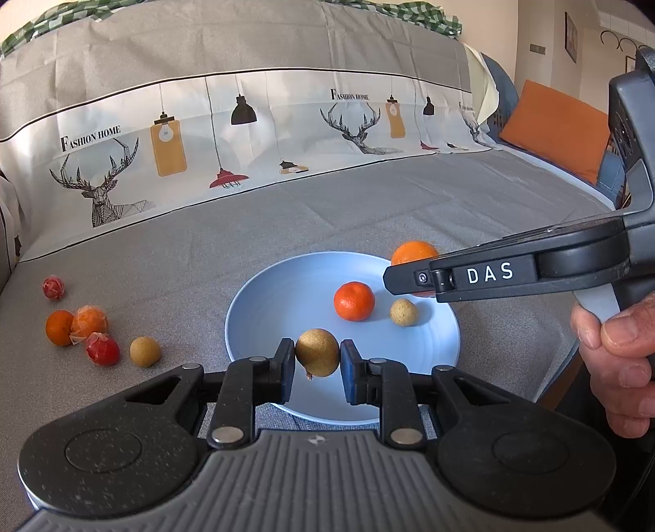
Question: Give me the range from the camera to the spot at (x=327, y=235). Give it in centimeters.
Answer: 41.0 cm

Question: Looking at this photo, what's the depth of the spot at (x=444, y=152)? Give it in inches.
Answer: 32.1 in

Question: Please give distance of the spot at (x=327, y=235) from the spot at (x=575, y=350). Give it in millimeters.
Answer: 349 mm

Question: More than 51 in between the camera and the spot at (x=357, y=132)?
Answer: No

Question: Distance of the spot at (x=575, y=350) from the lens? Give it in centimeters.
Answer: 24.3 cm

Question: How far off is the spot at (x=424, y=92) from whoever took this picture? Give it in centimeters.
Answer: 80.7 cm

